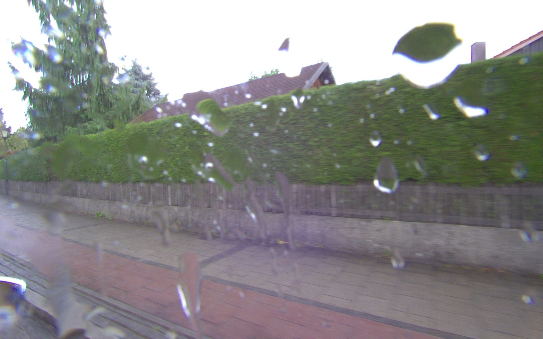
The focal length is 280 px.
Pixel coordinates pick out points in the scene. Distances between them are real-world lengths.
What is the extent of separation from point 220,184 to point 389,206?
3376mm

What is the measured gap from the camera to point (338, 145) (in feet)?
14.9

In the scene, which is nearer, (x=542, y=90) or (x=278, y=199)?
(x=542, y=90)

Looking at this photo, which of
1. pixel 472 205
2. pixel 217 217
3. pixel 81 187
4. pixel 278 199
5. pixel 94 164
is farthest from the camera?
pixel 81 187

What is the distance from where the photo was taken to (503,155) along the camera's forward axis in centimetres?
341

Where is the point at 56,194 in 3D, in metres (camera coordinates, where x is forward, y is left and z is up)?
(11.27, 8.73, -0.79)

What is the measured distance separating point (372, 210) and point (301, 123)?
183cm

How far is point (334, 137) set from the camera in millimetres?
4563

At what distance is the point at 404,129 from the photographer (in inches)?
157

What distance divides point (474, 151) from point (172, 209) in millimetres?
6071

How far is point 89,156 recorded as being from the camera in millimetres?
9094

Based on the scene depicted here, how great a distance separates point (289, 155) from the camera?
504 cm

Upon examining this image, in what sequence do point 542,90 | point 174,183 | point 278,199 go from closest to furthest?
point 542,90 → point 278,199 → point 174,183

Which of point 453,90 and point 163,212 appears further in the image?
point 163,212

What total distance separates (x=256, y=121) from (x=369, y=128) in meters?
2.18

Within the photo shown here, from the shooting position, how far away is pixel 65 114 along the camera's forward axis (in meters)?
13.4

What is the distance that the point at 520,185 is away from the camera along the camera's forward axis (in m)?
3.48

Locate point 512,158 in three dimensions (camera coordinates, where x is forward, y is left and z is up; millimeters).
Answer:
(3390, -2939, 186)

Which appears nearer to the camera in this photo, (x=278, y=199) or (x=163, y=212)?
(x=278, y=199)

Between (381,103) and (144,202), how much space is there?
6.30m

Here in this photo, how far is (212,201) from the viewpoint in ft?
20.1

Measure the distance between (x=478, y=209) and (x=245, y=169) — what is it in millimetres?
3825

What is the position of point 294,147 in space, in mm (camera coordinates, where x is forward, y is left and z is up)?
(4949, -412, 475)
